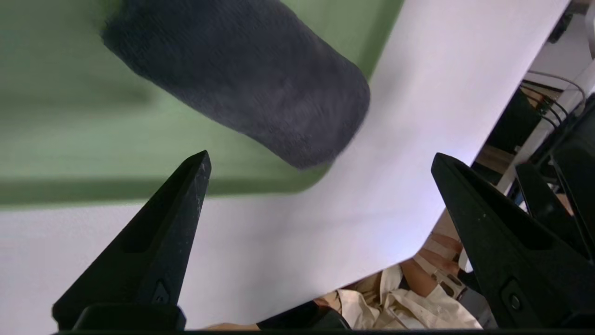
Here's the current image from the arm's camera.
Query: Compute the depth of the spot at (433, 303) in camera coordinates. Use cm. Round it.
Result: 99 centimeters
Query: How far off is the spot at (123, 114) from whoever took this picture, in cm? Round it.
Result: 13 centimeters
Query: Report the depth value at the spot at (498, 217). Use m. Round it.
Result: 0.09 meters
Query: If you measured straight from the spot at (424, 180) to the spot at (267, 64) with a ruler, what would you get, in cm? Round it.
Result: 37 centimeters
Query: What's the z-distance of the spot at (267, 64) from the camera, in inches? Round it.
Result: 4 inches
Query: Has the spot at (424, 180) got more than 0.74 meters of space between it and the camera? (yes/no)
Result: No
